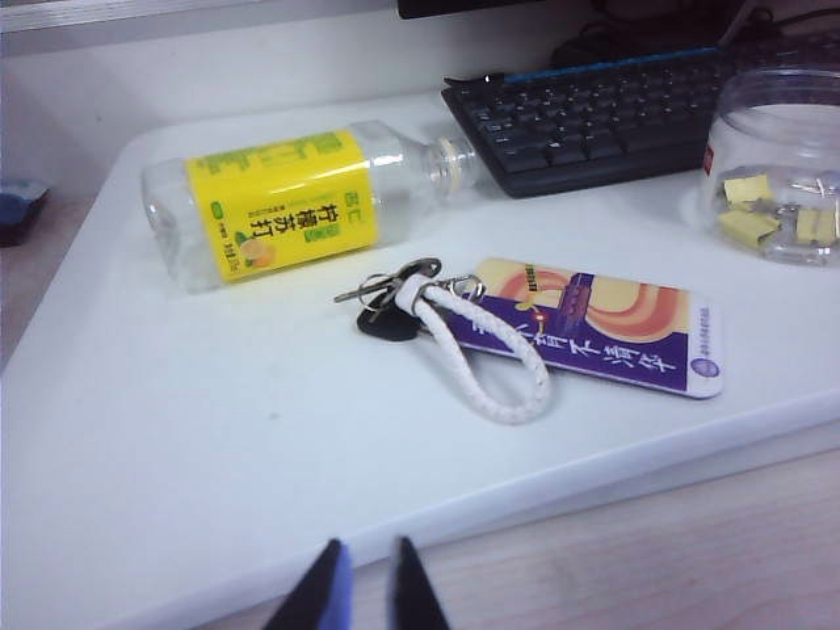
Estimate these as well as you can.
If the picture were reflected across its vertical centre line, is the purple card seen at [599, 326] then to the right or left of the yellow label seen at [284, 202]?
Left.
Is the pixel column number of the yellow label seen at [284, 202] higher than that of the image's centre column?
No.
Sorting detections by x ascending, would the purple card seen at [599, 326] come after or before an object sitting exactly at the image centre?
After.
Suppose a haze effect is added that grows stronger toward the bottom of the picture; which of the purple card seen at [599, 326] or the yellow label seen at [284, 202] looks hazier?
The purple card.
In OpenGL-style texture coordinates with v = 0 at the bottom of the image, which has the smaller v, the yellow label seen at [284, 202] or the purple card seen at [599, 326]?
The purple card.
